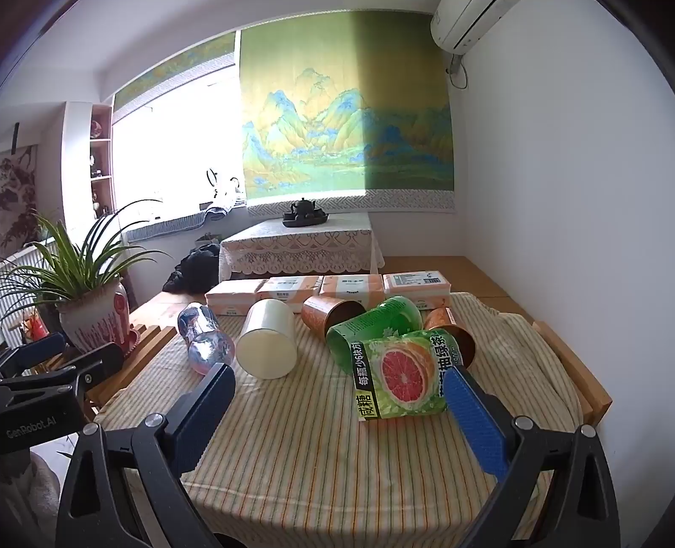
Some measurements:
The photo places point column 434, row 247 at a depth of 1.80 meters.
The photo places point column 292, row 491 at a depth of 0.16 meters.
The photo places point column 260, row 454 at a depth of 0.19 meters.
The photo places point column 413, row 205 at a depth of 1.71 meters.
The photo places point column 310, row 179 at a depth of 1.71 meters.
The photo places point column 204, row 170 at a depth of 2.20 meters.
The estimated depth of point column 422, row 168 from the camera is 1.62 meters.
